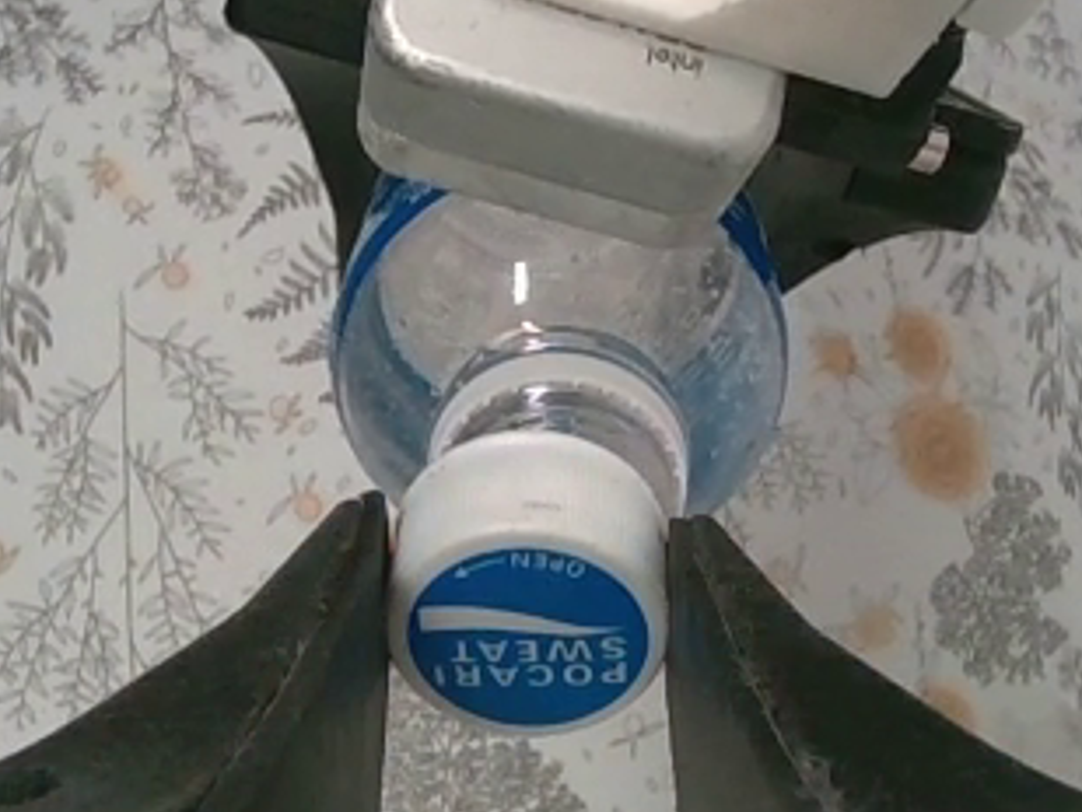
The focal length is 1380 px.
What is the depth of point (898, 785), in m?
0.08
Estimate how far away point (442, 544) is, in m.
0.13
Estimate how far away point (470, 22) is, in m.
0.13
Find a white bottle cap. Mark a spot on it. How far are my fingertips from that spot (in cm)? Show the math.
Where the fingertips would meet: at (533, 546), depth ≈ 14.9 cm
White bottle cap: at (530, 540), depth ≈ 13.3 cm
Forward = object depth − fingertip depth = 13.3 − 14.9 = -1.6 cm
Right of the fingertips ≈ 0.0 cm
Down from the fingertips ≈ -0.3 cm
Straight-line distance = √(forward² + right² + down²) = √((-1.6)² + 0.0² + (-0.3)²) = 1.6 cm
